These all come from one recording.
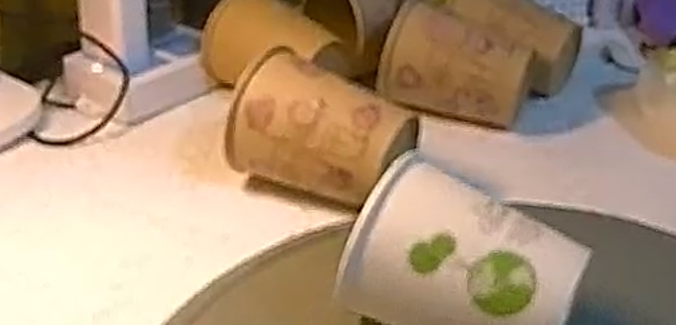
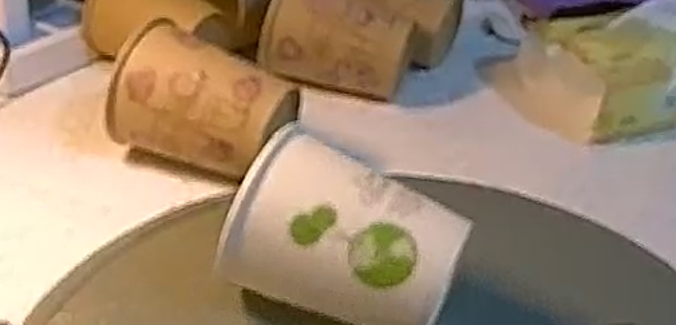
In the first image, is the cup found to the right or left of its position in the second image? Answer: right
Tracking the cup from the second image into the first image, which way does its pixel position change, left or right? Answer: right
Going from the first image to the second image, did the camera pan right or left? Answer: right
